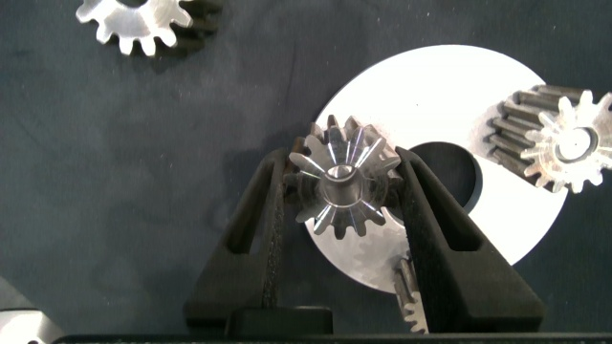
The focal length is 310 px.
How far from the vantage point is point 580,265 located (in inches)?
7.15

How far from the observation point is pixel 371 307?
7.79 inches

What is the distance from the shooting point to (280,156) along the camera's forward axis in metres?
0.112

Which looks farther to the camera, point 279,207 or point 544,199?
point 544,199

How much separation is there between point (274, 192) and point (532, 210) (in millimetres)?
147

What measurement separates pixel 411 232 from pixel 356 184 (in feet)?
0.077

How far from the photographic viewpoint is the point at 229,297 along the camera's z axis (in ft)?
0.216

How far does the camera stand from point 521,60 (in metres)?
0.144

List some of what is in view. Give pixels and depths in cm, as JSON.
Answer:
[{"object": "smaller gear", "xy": [345, 183], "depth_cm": 10.6}, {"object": "white disc", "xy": [516, 216], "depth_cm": 16.5}]

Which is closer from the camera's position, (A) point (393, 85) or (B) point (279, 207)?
(B) point (279, 207)

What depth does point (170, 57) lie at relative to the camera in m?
0.151

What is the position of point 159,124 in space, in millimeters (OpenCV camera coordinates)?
(-80, -25, 163)

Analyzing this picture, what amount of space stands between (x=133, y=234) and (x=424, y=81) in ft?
0.602

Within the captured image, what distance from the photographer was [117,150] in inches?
6.64

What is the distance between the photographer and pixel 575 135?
12.3 cm

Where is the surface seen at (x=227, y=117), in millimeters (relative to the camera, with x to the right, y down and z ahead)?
(-43, -29, 160)

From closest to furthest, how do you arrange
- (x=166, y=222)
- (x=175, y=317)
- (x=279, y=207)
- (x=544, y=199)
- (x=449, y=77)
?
(x=279, y=207)
(x=449, y=77)
(x=544, y=199)
(x=166, y=222)
(x=175, y=317)

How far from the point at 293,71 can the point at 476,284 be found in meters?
0.119
